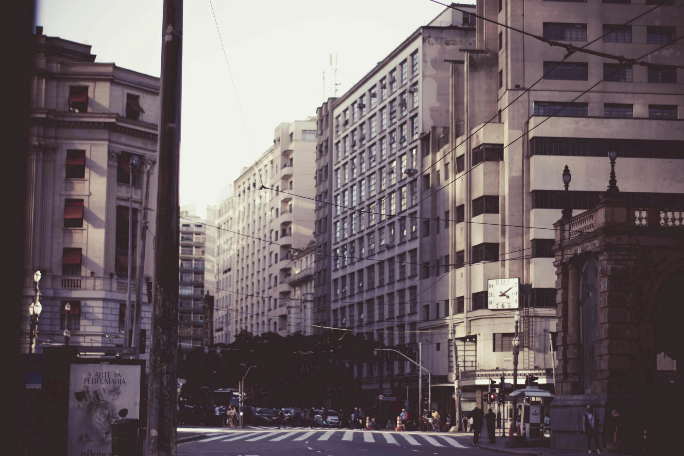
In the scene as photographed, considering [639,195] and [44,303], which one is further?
[639,195]

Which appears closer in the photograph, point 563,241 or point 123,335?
point 563,241

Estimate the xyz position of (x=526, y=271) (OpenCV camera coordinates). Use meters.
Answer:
(13.18, 3.14, 63.94)

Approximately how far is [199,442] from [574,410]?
1442 cm

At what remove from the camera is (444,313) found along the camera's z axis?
72.1m

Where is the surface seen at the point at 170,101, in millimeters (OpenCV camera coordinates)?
(-1507, -1107, 7840)

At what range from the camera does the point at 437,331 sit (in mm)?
72750

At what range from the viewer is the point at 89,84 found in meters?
57.2

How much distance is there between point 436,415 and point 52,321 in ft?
88.8

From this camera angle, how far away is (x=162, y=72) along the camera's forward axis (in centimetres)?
794

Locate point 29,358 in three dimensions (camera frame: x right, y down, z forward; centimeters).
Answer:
(-641, 269, 1836)

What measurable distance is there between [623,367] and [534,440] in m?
7.37

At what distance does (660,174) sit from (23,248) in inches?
2592

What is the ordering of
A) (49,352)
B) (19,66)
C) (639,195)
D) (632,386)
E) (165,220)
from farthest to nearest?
(639,195)
(632,386)
(49,352)
(165,220)
(19,66)

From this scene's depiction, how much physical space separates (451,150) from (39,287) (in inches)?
1314

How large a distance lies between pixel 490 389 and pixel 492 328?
52.0ft

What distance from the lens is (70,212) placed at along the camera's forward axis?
56.5 metres

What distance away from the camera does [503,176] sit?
65.9 meters

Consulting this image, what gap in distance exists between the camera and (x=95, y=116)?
5681 cm

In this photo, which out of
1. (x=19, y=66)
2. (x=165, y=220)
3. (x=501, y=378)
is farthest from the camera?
(x=501, y=378)

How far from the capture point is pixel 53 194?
56.0m

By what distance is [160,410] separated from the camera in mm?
7547

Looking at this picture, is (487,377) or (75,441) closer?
(75,441)
